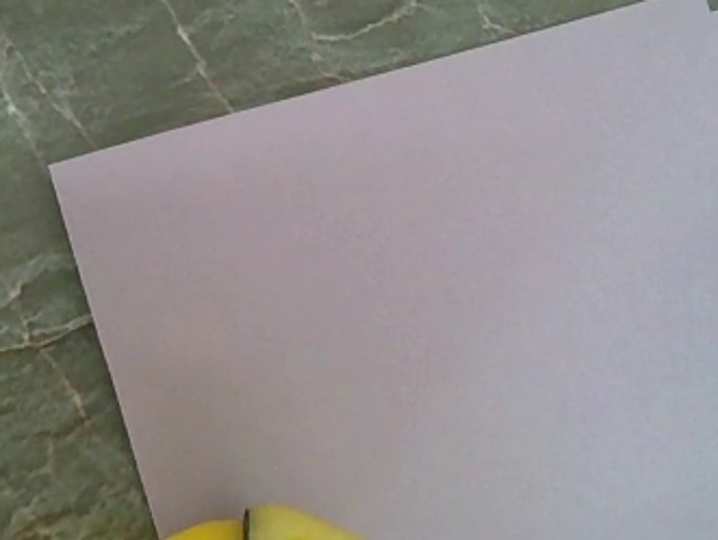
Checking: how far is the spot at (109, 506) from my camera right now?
Roughly 0.091 m.
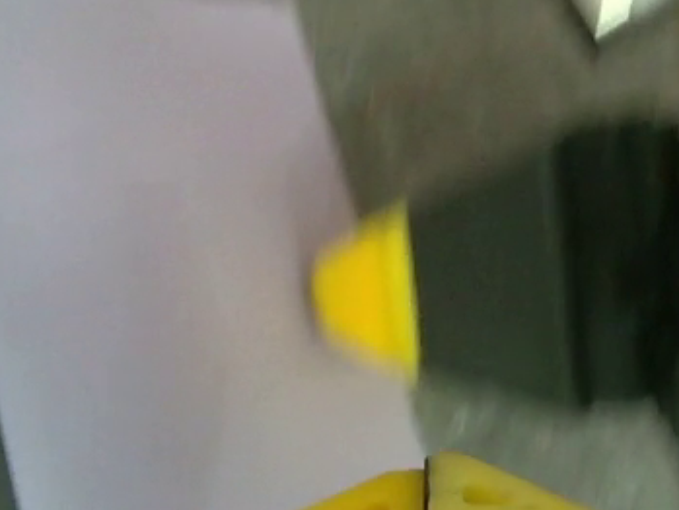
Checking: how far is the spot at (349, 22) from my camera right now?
Roughly 0.224 m.
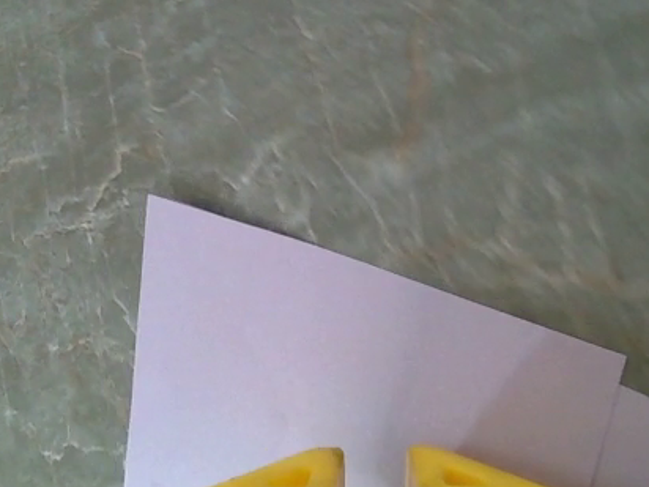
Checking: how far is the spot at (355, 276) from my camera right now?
Roughly 0.099 m.
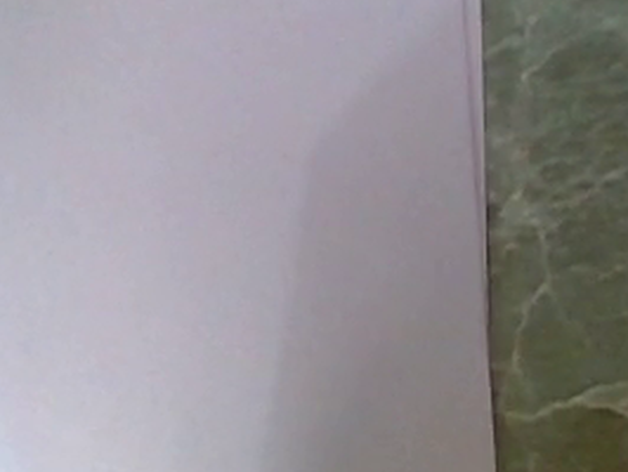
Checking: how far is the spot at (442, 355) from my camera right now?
Roughly 0.090 m.
